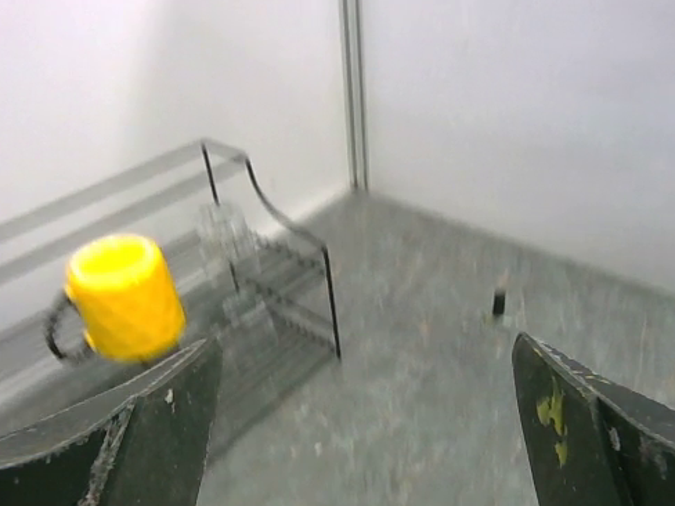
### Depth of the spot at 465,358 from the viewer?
Around 68.1 cm

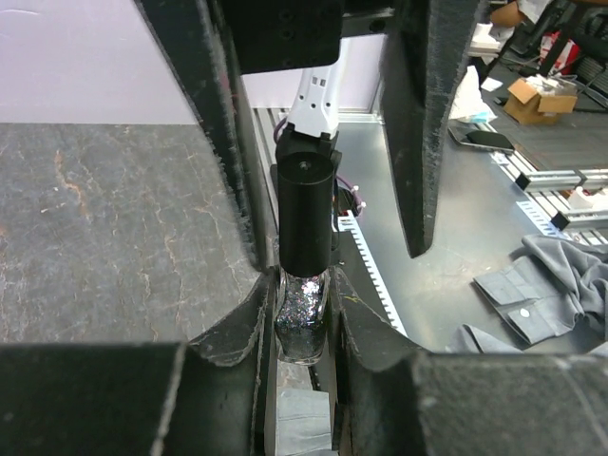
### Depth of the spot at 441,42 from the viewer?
Around 9.2 cm

